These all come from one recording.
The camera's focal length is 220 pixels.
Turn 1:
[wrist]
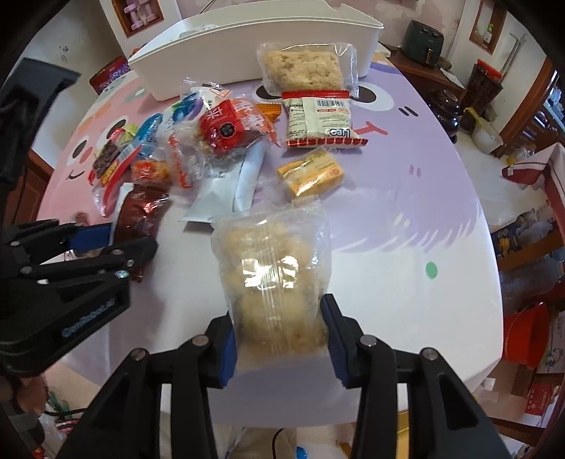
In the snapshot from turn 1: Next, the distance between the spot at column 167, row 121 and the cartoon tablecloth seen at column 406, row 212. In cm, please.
21.0 cm
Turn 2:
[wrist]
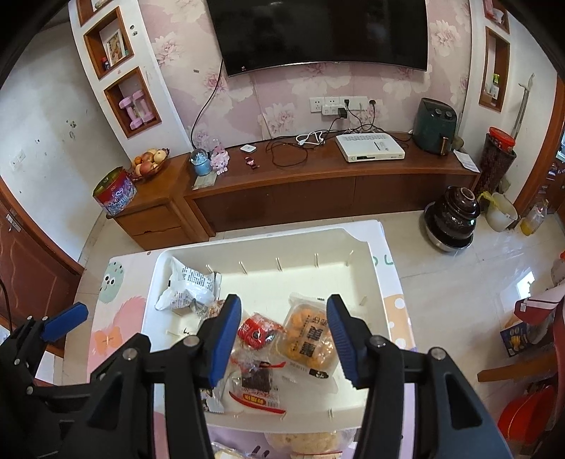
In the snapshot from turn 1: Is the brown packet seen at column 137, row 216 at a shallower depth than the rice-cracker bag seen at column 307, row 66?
yes
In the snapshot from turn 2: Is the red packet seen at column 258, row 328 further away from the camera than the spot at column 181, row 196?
no
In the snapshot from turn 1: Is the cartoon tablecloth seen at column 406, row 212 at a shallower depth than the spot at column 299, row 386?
no
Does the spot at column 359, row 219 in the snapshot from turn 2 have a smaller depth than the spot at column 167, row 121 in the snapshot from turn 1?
no
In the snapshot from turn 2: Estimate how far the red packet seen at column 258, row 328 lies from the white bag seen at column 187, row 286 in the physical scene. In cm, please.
11.8 cm
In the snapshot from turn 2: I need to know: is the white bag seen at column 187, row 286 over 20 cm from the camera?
yes
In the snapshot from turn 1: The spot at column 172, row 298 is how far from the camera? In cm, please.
13.7 cm
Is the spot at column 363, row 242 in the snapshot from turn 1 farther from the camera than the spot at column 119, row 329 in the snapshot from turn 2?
no
